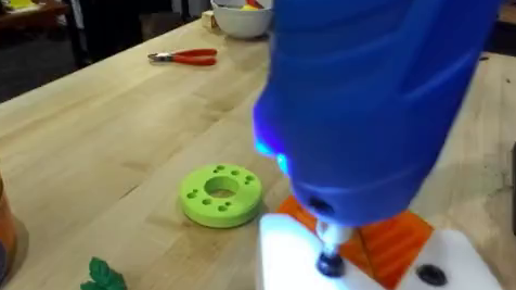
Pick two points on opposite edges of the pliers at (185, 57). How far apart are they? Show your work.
Actual size: about 13.1 cm
Edges: (147, 57), (215, 57)
Apparent size = 215 - 147 = 68 px
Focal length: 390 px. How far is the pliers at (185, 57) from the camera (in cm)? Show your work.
Distance = focal length * actual size / apparent size = 390 * 13.1 / 68 = 75.1 cm
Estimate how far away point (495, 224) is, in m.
0.417
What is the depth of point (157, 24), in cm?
240.4
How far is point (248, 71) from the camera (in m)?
0.736
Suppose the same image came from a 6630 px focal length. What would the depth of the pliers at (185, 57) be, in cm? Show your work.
Distance = focal length * actual size / apparent size = 6630 * 13.1 / 68 = 1277.2 cm
